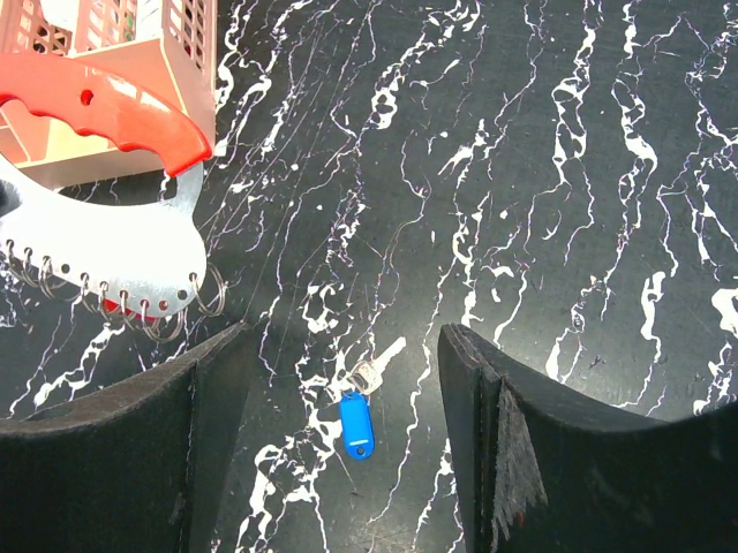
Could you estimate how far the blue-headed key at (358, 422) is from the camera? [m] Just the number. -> 0.338
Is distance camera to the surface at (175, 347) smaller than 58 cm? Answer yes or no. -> yes
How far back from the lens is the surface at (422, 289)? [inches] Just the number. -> 14.2
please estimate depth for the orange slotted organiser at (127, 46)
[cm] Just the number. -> 36.8
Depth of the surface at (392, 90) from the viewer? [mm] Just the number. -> 417
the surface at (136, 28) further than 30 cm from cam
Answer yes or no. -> yes
